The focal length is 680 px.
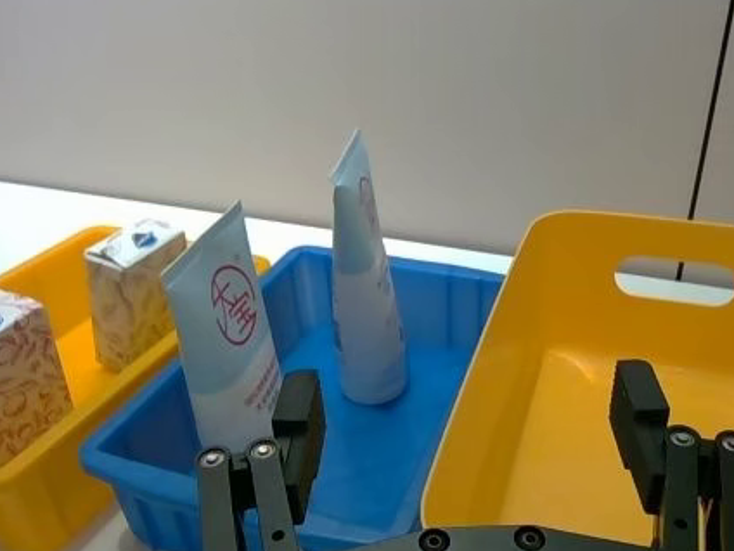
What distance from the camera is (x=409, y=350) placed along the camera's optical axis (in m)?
0.487

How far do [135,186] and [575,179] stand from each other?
0.467 metres

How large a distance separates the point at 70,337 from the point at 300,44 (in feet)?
0.975

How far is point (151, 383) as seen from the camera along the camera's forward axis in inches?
14.90

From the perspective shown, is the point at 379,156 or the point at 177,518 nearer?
the point at 177,518

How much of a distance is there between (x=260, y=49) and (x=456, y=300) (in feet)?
0.976

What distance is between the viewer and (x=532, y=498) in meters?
0.353

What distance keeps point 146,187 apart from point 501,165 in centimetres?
39.4

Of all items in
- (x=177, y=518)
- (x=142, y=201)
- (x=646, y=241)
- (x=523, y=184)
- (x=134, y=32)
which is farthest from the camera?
(x=142, y=201)

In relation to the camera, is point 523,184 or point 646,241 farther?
point 523,184

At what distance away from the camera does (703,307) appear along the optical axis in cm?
39.4

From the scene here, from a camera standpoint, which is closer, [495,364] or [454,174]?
[495,364]

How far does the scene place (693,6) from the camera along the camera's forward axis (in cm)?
43.9

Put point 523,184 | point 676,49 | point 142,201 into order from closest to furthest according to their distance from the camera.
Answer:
1. point 676,49
2. point 523,184
3. point 142,201

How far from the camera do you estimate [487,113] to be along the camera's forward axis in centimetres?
54.3

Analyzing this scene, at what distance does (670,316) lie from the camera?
0.405 meters

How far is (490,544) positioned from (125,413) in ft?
0.931

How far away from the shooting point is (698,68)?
0.454 metres

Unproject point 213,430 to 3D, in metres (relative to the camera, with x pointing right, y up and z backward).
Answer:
(-0.071, -0.072, -0.323)

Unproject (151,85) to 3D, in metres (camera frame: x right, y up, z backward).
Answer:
(-0.203, 0.180, -0.680)

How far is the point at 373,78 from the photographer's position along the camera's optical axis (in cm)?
57.4

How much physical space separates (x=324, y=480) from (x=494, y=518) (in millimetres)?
103

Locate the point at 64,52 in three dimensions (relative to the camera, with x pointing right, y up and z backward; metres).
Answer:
(-0.289, 0.214, -0.699)
